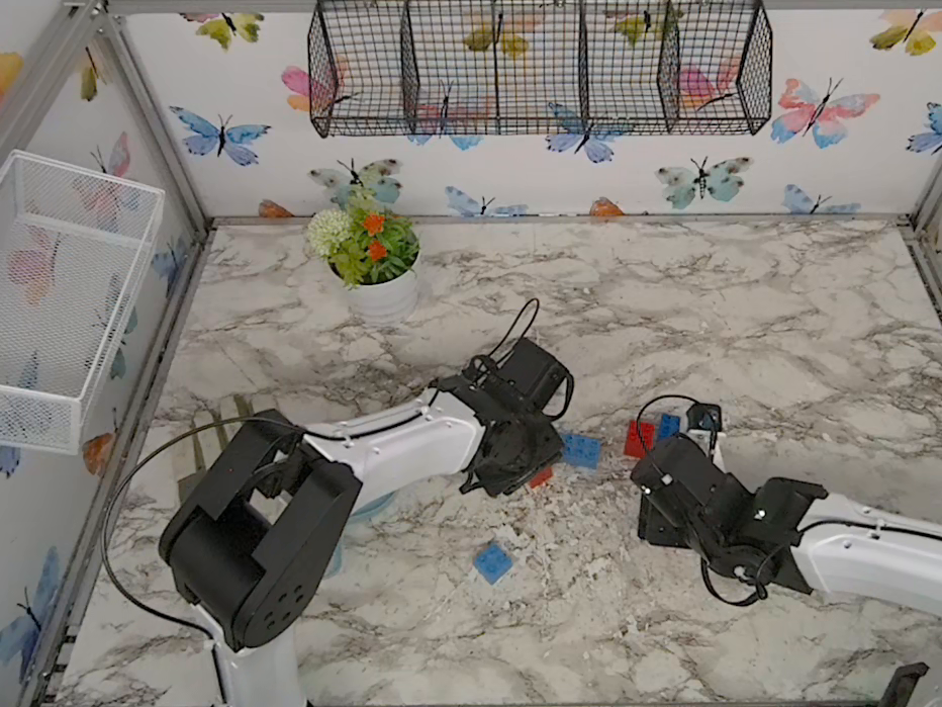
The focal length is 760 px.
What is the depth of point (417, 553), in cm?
89.2
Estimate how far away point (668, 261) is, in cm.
118.3
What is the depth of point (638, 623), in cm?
84.4
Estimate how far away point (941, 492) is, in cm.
94.4
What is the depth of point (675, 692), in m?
0.798
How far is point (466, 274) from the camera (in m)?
1.166
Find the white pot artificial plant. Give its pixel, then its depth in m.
(377, 256), 0.992 m
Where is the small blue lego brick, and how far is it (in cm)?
(493, 562), 87.2 cm
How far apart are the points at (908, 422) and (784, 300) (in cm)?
23.6
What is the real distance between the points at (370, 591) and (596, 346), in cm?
43.9
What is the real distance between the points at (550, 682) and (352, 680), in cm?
21.1
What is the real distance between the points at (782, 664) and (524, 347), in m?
0.446
